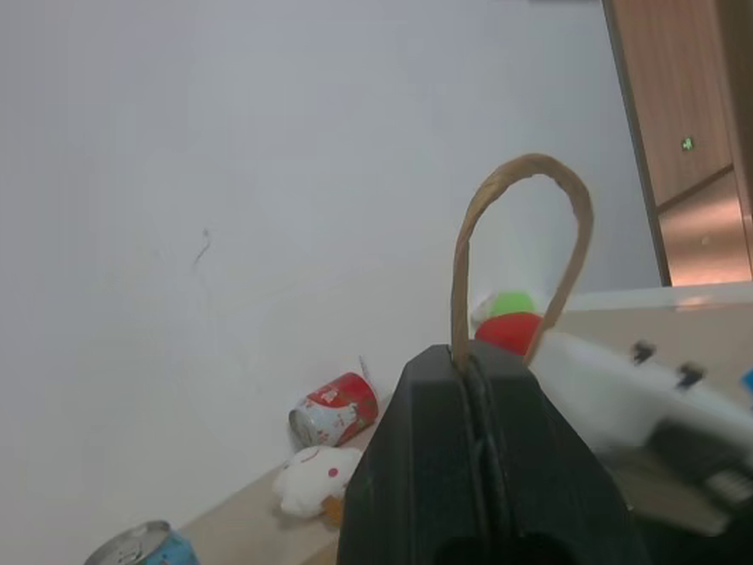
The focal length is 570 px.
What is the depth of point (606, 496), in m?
0.06
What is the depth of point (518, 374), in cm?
7.7
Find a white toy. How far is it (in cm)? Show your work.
Position in the image: (314, 477)
Edges: (297, 516), (328, 446)
Apparent size = √((328 - 297)² + (516 - 446)²) = 77 px
Physical size ≈ 6.9 cm
Distance from the camera = focal length · physical size / apparent size = 570 · 6.9 / 77 = 51.1 cm
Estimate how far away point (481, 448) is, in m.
0.07
